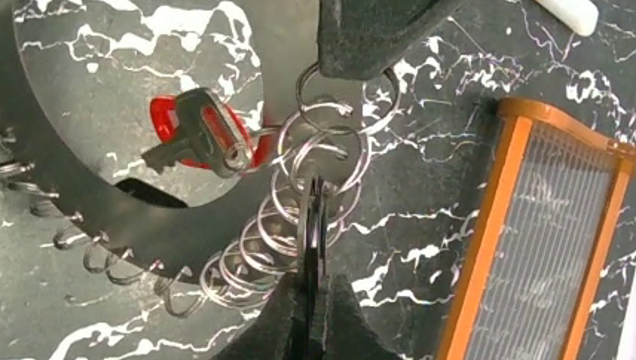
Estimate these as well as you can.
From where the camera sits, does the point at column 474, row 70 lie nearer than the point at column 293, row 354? No
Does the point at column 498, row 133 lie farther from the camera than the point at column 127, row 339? Yes
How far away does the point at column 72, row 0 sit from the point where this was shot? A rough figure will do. ~244 mm
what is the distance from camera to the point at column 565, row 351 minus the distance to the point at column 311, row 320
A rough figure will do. ~403 mm
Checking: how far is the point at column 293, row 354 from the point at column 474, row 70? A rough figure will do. ~340 mm
